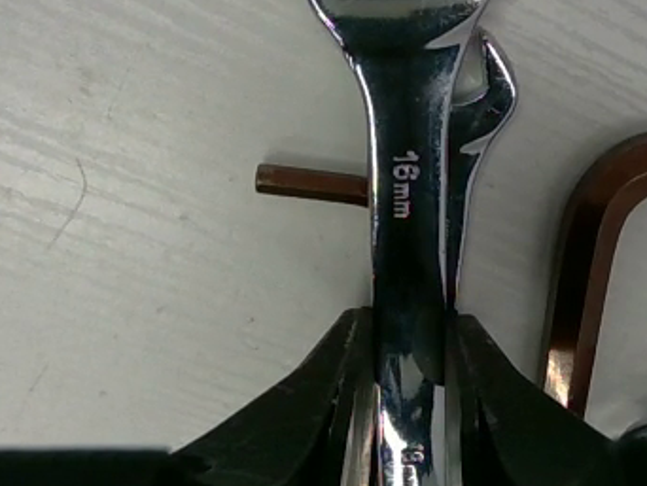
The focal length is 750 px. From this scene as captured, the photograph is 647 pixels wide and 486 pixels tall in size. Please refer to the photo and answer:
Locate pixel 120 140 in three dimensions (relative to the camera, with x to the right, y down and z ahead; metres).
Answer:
(-0.036, -0.018, 0.138)

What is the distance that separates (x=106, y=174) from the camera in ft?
0.46

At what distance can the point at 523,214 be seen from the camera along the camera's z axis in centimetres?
13.9

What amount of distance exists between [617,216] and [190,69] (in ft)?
0.27

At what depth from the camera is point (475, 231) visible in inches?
5.57

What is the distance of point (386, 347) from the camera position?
0.468 feet

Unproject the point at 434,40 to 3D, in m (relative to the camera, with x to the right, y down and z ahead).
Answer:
(0.018, -0.033, 0.121)

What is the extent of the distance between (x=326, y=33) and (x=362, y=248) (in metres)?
0.04

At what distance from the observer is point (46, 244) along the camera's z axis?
147 millimetres

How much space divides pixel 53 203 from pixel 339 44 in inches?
2.43

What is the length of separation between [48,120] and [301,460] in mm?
89

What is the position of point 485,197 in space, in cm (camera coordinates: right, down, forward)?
(3.1, -0.9, 13.9)

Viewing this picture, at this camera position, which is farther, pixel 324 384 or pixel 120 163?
pixel 120 163

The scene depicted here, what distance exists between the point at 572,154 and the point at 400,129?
34 millimetres

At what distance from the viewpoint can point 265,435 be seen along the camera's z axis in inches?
3.34

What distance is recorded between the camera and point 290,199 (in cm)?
14.1

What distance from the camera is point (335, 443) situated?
83 millimetres

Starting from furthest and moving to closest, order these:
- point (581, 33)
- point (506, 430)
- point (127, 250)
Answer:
point (127, 250)
point (581, 33)
point (506, 430)

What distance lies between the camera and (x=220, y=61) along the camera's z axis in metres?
0.13

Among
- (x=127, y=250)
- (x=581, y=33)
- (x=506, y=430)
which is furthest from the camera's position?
(x=127, y=250)

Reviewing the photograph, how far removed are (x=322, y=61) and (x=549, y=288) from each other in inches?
2.48

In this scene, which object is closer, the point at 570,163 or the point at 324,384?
the point at 324,384

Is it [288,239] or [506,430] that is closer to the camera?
[506,430]
